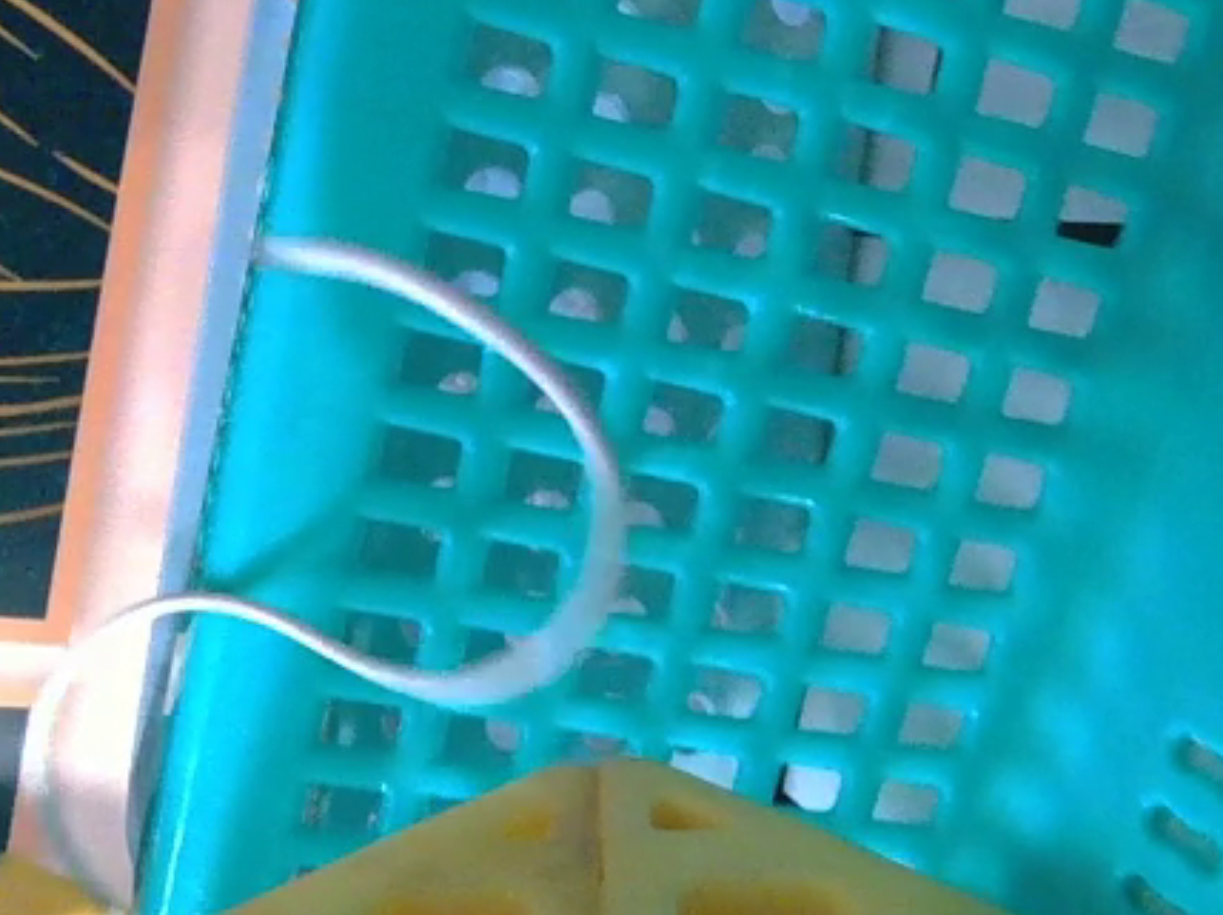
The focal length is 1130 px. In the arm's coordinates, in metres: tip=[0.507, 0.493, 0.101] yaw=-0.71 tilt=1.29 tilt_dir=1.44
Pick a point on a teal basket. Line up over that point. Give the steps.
Teal basket: pixel (956, 112)
Where the gripper would land: (1184, 852)
Gap right in the image ≈ 0.018 m (as if seen from straight overhead; perspective puts the point's pixel left of the landing spot)
Gap up in the image ≈ 0.077 m
Image right, in the arm's axes = (cos(yaw), sin(yaw)) = (cos(-0.71), sin(-0.71)) = (0.758, -0.652)
Image up, in the arm's axes = (-sin(yaw), cos(yaw)) = (0.652, 0.758)
Move = gap right * image right + gap up * image up = 0.018 * (0.758, -0.652) + 0.077 * (0.652, 0.758) = (0.064, 0.047) m
New position = tip + move = (0.507, 0.493) + (0.064, 0.047) = (0.571, 0.540) m
Distance to move = sqrt(0.064^2 + 0.047^2) = 0.079 m
Lined up before moving (within 0.02 m)? 0.079 >= 0.02, so no
